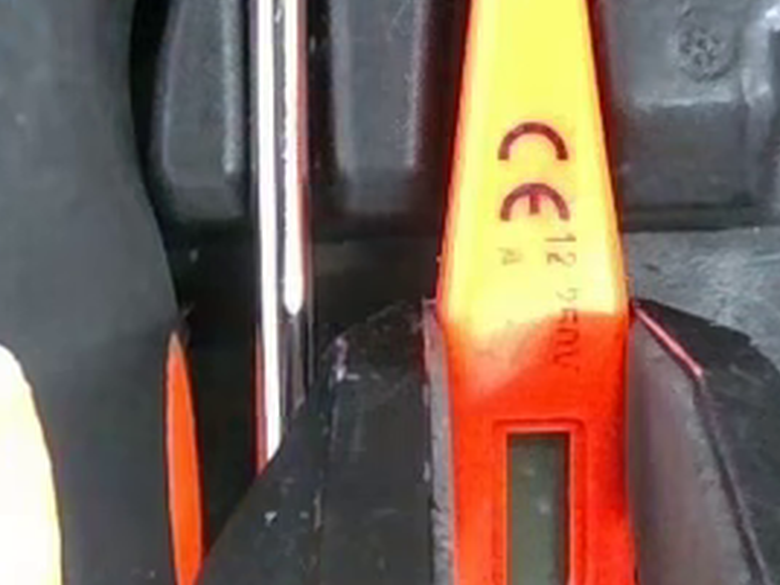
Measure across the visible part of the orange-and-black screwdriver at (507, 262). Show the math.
Actual span ≈ 1.4 cm
Opposite edges: (445, 264), (622, 260)
Span in the image = √((622 − 445)² + (264 − 260)²) = 177 px
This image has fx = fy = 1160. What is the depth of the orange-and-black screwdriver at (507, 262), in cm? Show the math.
Depth = focal length × actual span ÷ span in the image = 1160 × 1.4 ÷ 177 = 9.2 cm
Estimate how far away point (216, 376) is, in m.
0.11
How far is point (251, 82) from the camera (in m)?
0.10
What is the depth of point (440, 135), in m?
0.10
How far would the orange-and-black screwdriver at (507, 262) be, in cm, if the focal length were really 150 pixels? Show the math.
Depth = focal length × actual span ÷ span in the image = 150 × 1.4 ÷ 177 = 1.2 cm
